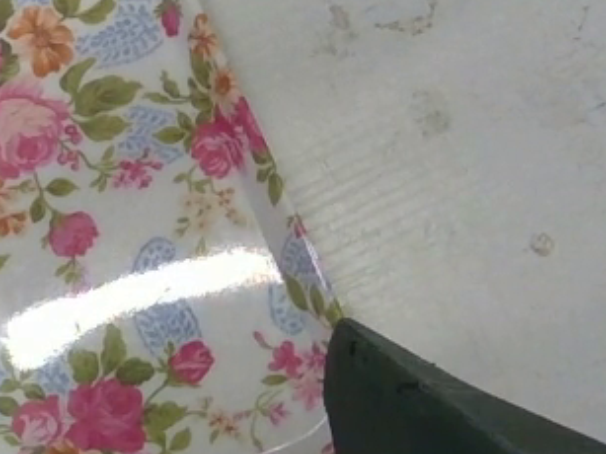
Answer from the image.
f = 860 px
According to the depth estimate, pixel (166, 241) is 263 mm from the camera.
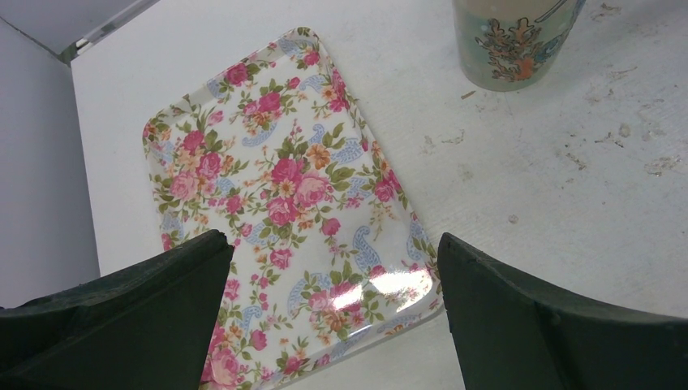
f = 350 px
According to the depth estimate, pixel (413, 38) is 322 mm from the camera.
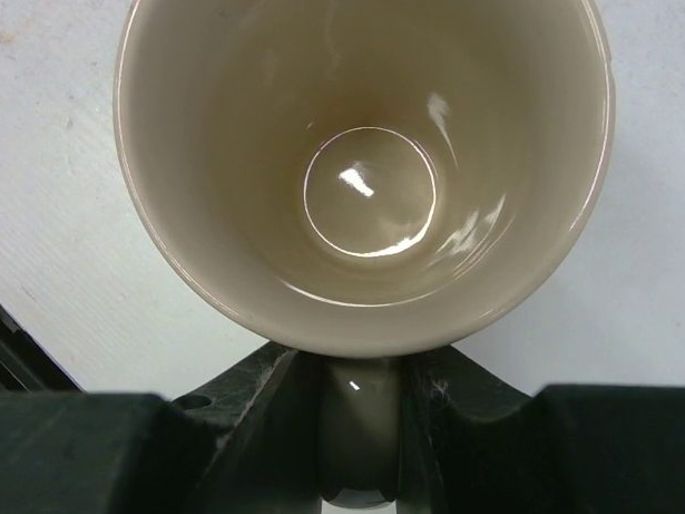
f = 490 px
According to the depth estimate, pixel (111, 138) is 244 mm from the camera.
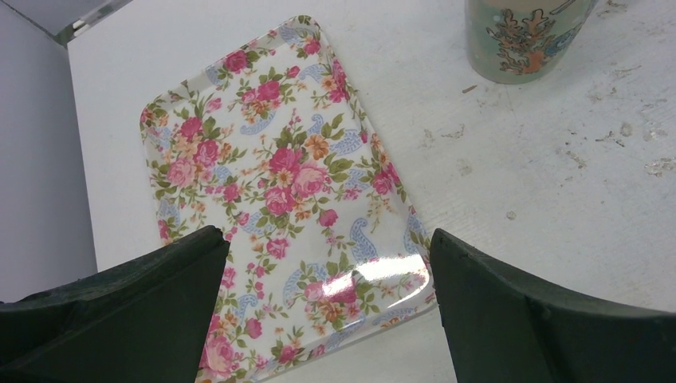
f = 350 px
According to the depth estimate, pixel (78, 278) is 367 mm from the camera.
